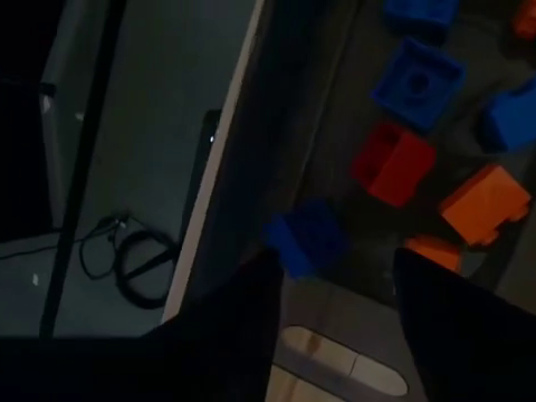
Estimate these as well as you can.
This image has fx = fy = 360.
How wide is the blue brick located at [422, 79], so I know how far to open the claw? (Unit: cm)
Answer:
About 3.1 cm.
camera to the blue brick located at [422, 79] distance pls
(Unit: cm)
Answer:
It's about 16.3 cm away.
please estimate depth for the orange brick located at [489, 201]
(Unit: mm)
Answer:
151 mm or so.
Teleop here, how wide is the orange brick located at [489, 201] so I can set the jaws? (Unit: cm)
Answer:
I'd put it at 3.0 cm.
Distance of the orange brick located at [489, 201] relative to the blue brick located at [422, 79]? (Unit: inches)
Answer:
Roughly 2.4 in in a straight line.
